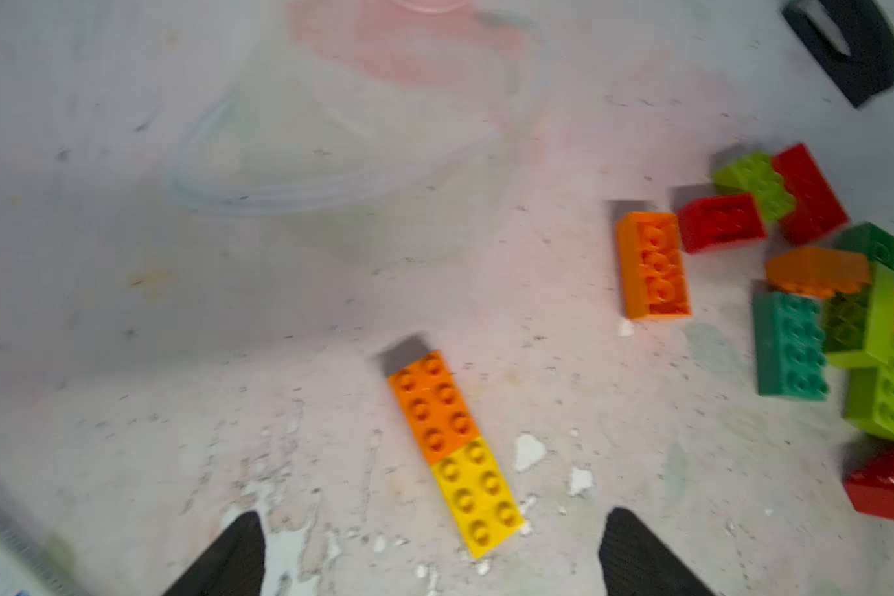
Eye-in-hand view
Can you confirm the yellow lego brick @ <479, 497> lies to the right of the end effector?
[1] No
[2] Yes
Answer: [2] Yes
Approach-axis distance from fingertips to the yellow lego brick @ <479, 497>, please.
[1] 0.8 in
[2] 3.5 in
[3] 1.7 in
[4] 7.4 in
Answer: [2] 3.5 in
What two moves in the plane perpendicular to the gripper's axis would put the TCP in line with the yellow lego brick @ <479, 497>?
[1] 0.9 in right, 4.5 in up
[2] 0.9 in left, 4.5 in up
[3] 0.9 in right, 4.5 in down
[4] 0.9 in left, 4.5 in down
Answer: [3] 0.9 in right, 4.5 in down
